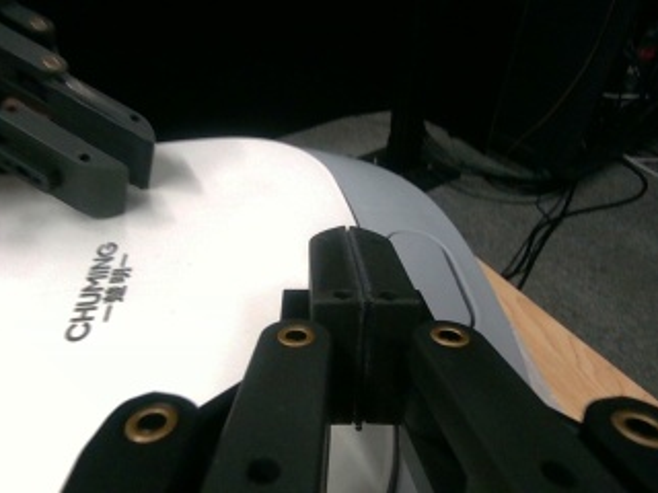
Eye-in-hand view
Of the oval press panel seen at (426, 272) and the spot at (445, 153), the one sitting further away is the spot at (445, 153).
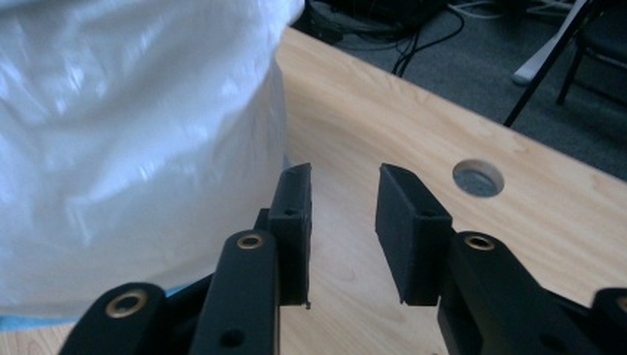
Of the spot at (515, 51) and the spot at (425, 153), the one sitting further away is the spot at (515, 51).
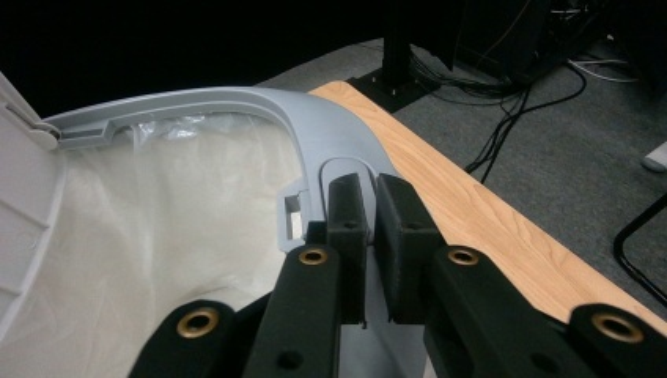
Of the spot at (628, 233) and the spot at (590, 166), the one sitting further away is the spot at (590, 166).
